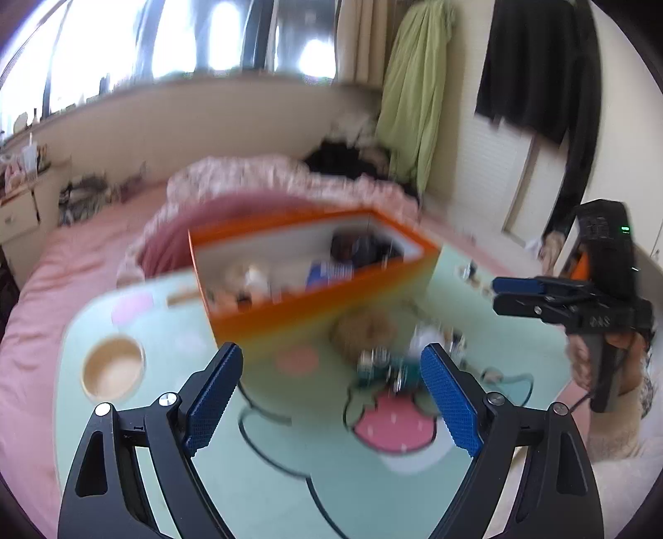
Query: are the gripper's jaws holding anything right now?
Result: No, the jaws are open and empty.
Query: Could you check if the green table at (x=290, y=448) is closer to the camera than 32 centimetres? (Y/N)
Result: Y
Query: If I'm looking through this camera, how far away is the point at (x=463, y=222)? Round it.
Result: Depth: 108 centimetres.
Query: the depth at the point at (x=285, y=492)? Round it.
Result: 11 centimetres.
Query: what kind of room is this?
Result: A bedroom
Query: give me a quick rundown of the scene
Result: A pale green table with a cartoon design holds an open orange box with assorted items in it, a round beige object and a small pile of things. A hand on the right is holding another black gripper with blue pads. Behind the table there's a bed with pink bedding, windows, and clothes hanging up.
